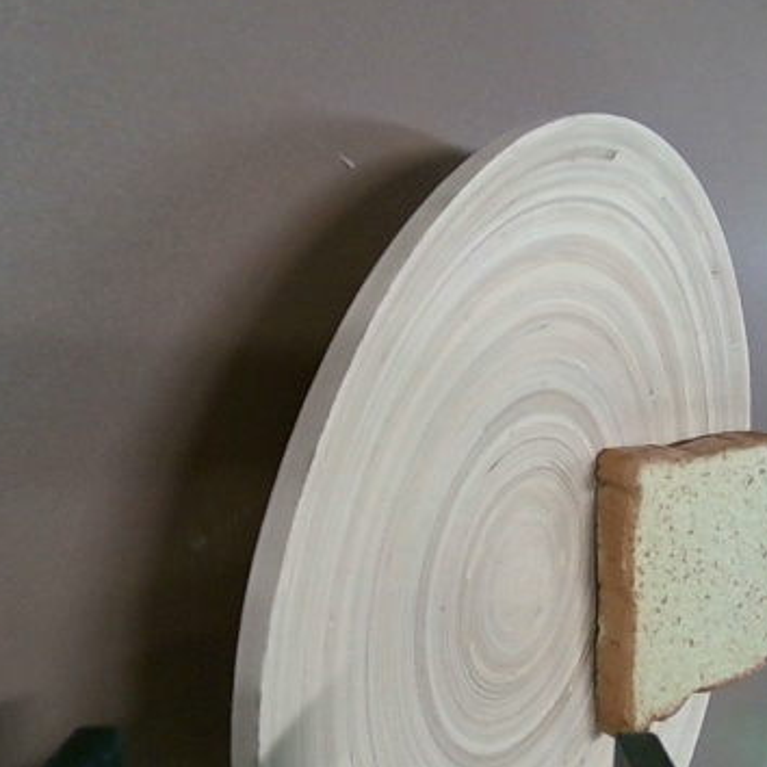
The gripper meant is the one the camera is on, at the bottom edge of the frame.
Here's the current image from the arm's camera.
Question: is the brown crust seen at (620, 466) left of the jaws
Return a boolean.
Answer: false

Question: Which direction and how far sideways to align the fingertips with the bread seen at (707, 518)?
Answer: 12.6 centimetres to the right

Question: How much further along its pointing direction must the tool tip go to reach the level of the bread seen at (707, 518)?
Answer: 18.0 centimetres

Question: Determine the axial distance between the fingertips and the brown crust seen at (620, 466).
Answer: 15.7 centimetres

